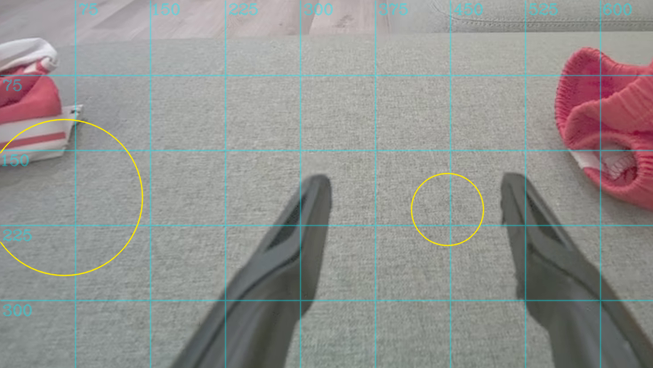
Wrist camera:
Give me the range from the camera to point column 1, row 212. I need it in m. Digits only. 0.233
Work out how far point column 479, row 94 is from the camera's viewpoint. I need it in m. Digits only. 0.271
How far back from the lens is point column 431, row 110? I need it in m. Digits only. 0.258
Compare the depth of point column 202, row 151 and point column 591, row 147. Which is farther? point column 202, row 151
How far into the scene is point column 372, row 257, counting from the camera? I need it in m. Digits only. 0.183
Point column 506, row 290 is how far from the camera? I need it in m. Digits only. 0.162
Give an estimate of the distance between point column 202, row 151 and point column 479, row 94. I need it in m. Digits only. 0.172
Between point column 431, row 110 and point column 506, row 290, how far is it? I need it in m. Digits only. 0.130
